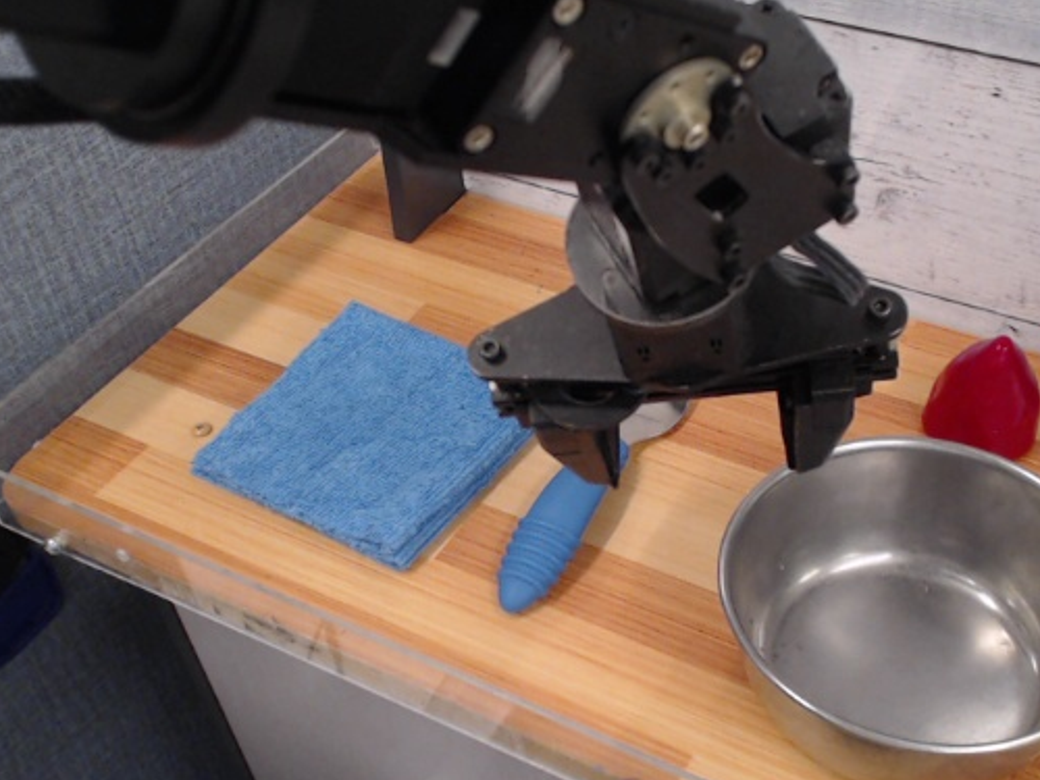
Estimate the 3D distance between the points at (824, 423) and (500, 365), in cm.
8.1
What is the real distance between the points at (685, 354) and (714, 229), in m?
0.066
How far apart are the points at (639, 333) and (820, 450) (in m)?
0.098
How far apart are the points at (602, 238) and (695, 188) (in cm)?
5.3
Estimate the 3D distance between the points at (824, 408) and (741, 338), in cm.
3.9
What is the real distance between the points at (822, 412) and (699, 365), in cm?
3.9
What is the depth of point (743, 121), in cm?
19.3
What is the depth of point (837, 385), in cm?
30.2
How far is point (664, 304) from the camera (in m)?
0.246
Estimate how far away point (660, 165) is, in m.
0.190
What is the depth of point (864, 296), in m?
0.293
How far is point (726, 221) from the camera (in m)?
0.216
